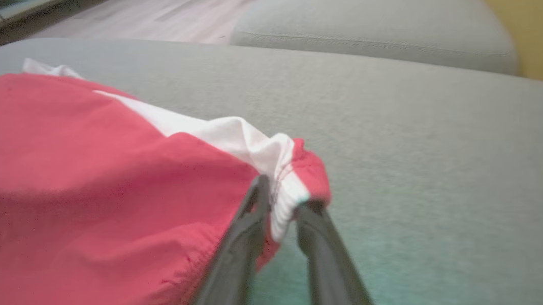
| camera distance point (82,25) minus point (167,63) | 138.2 centimetres |
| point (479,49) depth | 40.3 centimetres |
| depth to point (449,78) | 26.4 centimetres |
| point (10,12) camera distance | 149.3 centimetres |
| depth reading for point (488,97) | 23.5 centimetres |
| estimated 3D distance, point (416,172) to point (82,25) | 222.3 centimetres |
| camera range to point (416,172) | 16.9 centimetres |
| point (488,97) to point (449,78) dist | 4.4 centimetres |
